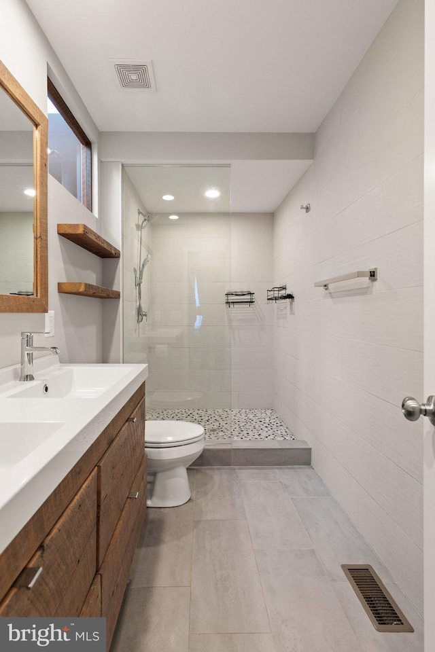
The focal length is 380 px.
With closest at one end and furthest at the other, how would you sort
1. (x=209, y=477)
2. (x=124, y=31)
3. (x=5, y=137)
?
1. (x=5, y=137)
2. (x=124, y=31)
3. (x=209, y=477)

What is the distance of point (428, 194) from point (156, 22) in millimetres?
1686

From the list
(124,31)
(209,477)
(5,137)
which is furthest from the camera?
(209,477)

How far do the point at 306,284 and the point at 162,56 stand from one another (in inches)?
72.8

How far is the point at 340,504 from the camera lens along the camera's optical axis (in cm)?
232

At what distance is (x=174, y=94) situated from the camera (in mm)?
2369

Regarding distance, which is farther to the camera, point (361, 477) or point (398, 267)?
point (361, 477)

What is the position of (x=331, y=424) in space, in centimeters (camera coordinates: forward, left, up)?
(249, -75, -65)

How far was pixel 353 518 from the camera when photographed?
2115 mm

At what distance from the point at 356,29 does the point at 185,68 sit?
0.90 meters

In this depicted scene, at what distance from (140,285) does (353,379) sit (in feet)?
5.69

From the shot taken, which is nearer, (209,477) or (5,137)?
(5,137)

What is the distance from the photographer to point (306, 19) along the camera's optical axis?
5.84ft

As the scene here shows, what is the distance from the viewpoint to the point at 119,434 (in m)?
1.40

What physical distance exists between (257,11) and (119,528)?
225 centimetres

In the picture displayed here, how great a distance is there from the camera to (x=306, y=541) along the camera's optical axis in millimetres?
1963

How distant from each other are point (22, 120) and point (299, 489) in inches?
101

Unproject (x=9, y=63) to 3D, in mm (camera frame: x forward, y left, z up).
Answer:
(1581, 861, 1090)

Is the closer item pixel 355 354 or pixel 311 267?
pixel 355 354

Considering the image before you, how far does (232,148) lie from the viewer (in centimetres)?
288

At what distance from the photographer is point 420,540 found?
4.87ft

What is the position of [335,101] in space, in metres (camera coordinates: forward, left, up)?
(2.43, -0.75, 1.43)

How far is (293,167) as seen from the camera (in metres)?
3.06
